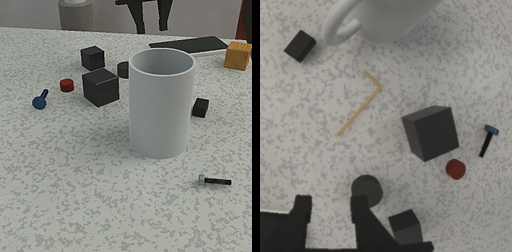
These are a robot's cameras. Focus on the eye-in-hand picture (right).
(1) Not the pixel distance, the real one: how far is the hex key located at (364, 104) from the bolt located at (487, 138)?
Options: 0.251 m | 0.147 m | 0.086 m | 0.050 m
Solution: 0.147 m
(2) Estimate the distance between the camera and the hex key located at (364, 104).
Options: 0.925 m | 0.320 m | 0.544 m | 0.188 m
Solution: 0.188 m
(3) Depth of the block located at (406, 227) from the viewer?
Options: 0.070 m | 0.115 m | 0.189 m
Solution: 0.189 m
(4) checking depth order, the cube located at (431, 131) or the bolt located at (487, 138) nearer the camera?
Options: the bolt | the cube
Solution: the cube
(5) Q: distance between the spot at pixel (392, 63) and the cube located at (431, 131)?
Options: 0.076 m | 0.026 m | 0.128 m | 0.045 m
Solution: 0.076 m
